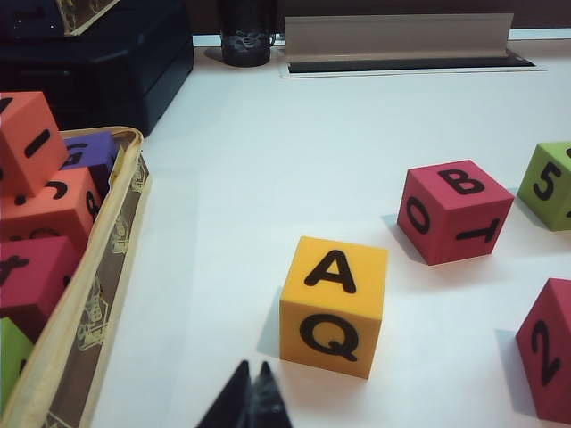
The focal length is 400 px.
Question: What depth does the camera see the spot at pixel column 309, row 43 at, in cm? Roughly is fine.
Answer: 66 centimeters

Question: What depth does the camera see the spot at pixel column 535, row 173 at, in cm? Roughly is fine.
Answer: 33 centimeters

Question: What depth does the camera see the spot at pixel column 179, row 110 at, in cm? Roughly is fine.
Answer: 49 centimeters

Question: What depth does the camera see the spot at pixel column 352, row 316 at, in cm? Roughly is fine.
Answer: 19 centimeters

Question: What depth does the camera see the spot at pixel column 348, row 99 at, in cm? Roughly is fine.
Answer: 52 centimeters

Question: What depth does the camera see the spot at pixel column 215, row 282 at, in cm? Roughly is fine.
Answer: 27 centimeters

